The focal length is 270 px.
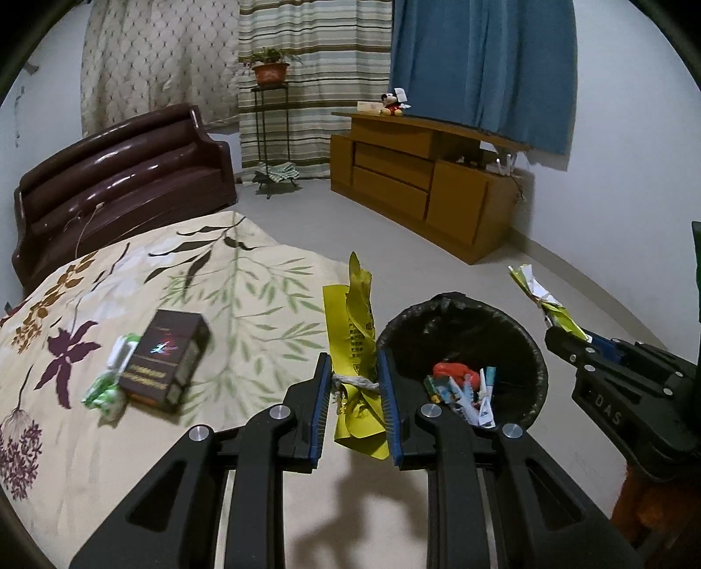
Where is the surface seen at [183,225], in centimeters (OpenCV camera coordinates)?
(-31.4, -12.7, 41.0)

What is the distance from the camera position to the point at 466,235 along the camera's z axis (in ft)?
4.245

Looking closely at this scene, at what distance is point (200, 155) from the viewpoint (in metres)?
1.775

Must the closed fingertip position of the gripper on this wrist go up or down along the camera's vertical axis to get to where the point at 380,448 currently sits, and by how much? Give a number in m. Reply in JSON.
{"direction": "down", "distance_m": 0.033}

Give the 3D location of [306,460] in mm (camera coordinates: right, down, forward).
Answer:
(-13, 45, 62)

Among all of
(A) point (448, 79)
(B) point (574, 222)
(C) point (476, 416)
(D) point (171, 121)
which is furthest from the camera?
(D) point (171, 121)

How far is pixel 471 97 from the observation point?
1.285m

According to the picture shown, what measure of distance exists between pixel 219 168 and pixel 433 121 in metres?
1.593

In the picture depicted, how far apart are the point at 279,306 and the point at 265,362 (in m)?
0.060

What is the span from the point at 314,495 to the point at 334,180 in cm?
217.2

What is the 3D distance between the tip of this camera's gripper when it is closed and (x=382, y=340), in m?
0.244

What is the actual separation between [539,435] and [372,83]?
100.90 inches

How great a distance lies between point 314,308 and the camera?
0.782 ft

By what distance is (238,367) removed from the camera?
0.189 m

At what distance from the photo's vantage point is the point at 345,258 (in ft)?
4.508

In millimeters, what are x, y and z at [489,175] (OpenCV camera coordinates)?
(637, -563, 1070)

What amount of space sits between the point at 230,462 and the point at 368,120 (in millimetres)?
1777

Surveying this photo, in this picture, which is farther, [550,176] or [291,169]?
[291,169]

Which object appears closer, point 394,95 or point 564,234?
point 564,234

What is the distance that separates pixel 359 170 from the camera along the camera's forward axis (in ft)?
5.719

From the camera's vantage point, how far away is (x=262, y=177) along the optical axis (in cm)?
201.2

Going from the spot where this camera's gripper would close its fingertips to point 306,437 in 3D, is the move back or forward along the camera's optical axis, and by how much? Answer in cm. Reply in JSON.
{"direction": "back", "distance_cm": 6.2}

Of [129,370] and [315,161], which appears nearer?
[129,370]

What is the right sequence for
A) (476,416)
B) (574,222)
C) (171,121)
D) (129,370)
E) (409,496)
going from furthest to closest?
(171,121) → (574,222) → (476,416) → (129,370) → (409,496)

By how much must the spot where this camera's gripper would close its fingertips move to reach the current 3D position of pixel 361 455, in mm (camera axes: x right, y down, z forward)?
(4, 64, 13)

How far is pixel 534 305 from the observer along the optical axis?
3.705 ft

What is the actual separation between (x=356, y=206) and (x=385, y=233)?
0.436 m
